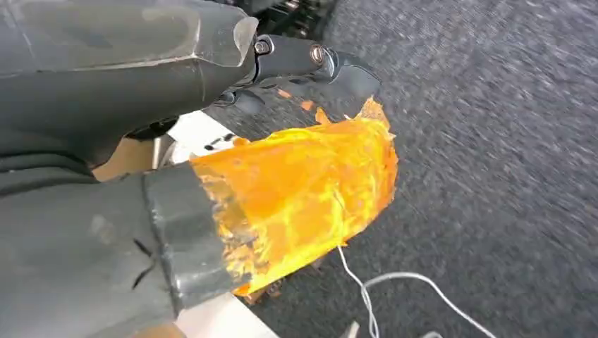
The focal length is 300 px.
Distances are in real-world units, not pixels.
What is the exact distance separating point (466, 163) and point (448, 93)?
0.454ft

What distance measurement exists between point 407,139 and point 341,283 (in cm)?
41.7

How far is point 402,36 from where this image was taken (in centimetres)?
55.3

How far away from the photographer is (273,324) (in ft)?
3.167

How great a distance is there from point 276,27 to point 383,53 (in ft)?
0.688

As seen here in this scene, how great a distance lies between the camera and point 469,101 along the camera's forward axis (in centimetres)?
54.0

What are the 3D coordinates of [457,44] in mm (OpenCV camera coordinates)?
(266, -220, 521)

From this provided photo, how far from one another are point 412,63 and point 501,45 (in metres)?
0.142

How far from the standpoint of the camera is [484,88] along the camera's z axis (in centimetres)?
52.5

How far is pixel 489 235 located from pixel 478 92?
0.280 metres

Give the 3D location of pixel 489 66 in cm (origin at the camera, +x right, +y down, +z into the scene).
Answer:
(31.6, -17.9, 51.2)

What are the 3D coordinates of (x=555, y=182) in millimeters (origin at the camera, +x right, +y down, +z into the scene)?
(438, 21, 521)

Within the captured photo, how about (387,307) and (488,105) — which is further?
(387,307)

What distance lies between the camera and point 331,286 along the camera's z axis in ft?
2.646

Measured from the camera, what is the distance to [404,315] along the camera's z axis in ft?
2.399

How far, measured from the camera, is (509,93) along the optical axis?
511mm

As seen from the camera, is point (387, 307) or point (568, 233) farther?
point (387, 307)

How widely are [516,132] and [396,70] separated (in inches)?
9.35

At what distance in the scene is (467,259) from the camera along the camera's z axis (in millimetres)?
625

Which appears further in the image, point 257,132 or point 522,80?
point 257,132

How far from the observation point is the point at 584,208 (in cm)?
51.2
